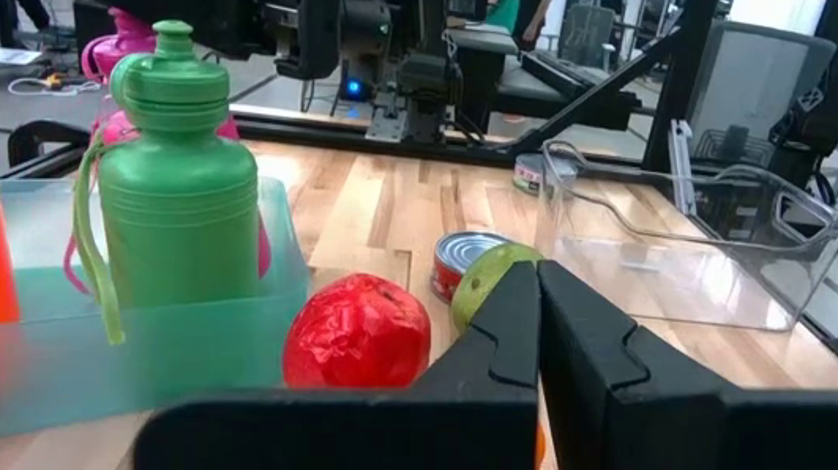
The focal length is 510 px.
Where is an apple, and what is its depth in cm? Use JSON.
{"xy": [359, 335], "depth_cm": 25.7}
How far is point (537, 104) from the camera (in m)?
1.12
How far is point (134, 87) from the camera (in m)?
0.23
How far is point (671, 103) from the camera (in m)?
0.76
